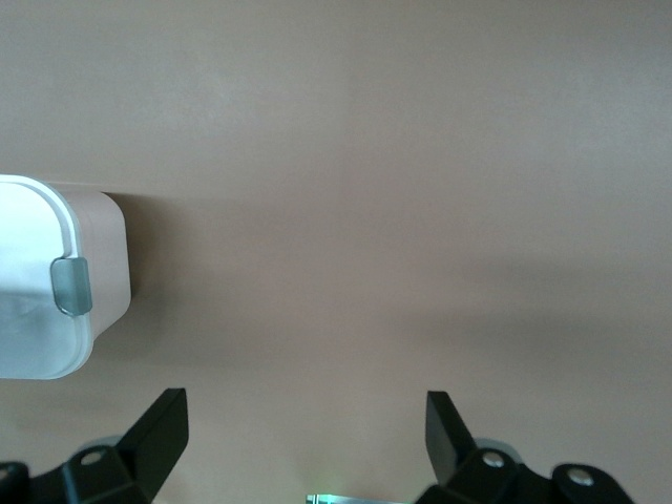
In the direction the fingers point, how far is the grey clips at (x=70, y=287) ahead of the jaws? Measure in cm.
~28.4 centimeters

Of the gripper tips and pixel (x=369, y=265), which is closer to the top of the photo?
pixel (x=369, y=265)

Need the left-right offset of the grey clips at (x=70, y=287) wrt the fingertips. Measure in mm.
left 282 millimeters

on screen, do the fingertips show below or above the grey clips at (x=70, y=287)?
below

